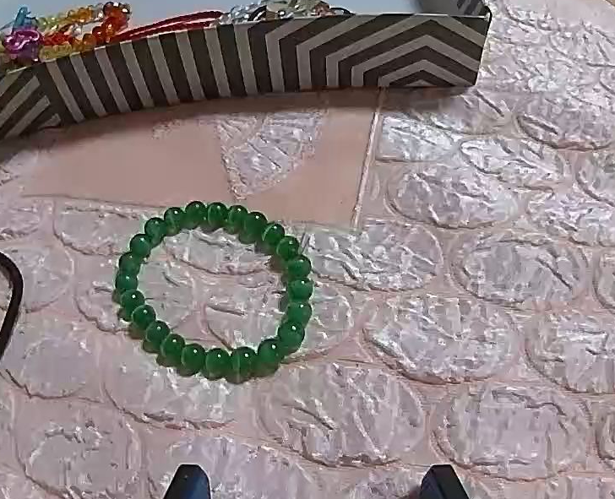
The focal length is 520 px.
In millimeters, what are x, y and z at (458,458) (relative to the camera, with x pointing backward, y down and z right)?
(-120, 52, 39)

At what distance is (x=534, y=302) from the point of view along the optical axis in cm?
14.6

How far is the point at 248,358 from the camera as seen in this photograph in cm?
13.8

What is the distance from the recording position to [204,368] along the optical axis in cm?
13.9

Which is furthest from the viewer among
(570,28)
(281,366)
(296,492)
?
(570,28)

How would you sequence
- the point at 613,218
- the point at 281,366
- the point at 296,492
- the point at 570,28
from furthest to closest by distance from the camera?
the point at 570,28 > the point at 613,218 > the point at 281,366 > the point at 296,492

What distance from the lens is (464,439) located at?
0.124 meters

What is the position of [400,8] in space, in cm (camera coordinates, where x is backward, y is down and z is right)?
(-25.1, -12.9, 4.7)

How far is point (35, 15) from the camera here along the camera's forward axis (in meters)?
0.297

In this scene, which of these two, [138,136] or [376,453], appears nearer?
[376,453]

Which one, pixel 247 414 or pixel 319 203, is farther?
pixel 319 203

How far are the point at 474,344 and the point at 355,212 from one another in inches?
2.29

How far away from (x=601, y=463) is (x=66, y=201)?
0.199 metres

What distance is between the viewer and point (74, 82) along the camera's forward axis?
0.634 feet

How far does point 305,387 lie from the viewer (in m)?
0.135

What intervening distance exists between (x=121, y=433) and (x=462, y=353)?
97 millimetres

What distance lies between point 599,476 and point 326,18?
0.174 metres

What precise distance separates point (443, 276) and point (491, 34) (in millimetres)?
157

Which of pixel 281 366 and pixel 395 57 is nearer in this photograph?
pixel 281 366

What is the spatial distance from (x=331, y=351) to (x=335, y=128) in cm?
9.2

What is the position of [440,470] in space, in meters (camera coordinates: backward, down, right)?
(-0.107, 0.049, 0.031)

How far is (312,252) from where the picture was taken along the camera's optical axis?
16.1 centimetres

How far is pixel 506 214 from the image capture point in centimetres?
16.7
